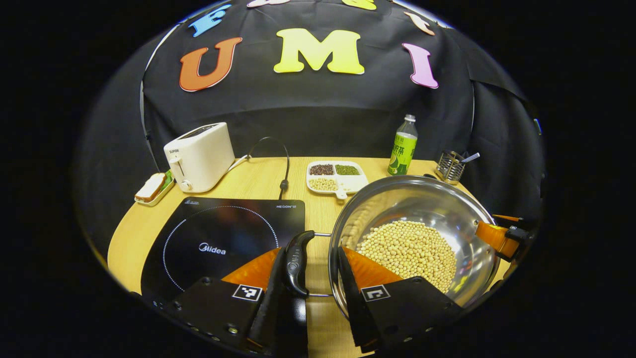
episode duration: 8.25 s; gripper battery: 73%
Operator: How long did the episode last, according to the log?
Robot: The episode lasted 8.25 s.
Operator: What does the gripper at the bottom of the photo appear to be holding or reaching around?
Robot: Its jaws are around the black handle of the metal pan.
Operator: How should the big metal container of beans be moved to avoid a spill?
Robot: Keep it level and move slowly.
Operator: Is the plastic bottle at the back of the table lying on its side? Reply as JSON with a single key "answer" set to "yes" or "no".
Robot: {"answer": "no"}
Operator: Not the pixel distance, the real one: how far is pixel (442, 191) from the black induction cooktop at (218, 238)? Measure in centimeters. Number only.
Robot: 36.4
